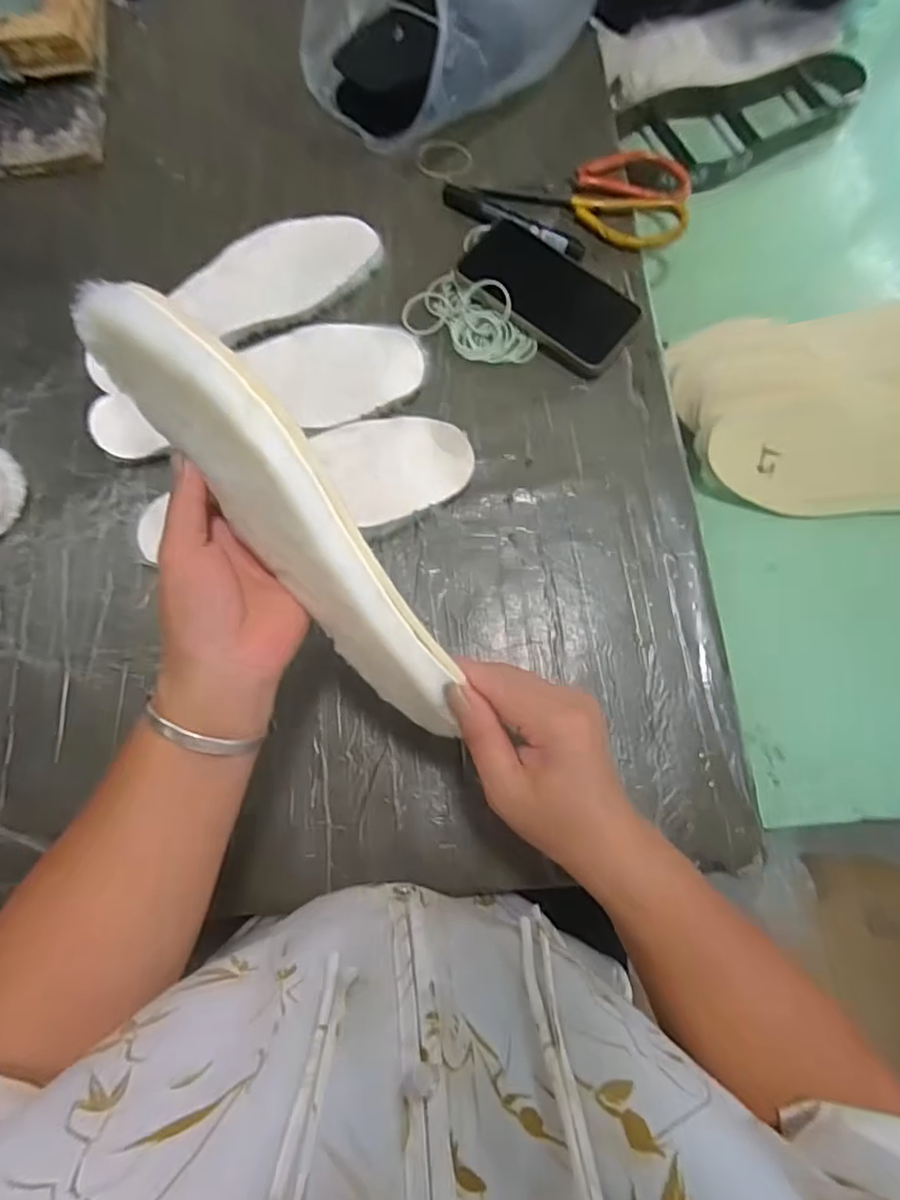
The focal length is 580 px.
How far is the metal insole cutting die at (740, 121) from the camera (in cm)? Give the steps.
Edge pixels: (619, 137), (866, 75)
Real span across the line of sight ≈ 27.1 cm
Span in pixels = √((866 - 619)² + (137 - 75)²) = 255 px
Depth = focal length · real span / span in pixels = 580 · 27.1 / 255 = 61.6 cm
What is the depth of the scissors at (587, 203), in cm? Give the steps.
Edge pixels: (478, 189), (691, 189)
Real span across the line of sight ≈ 19.6 cm
Span in pixels = 691 - 478 = 213 px
Depth = focal length · real span / span in pixels = 580 · 19.6 / 213 = 53.4 cm
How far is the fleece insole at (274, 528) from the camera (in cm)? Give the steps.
Edge pixels: (90, 281), (456, 735)
Real span across the line of sight ≈ 28.6 cm
Span in pixels = √((456 - 90)² + (735 - 281)²) = 583 px
Depth = focal length · real span / span in pixels = 580 · 28.6 / 583 = 28.5 cm
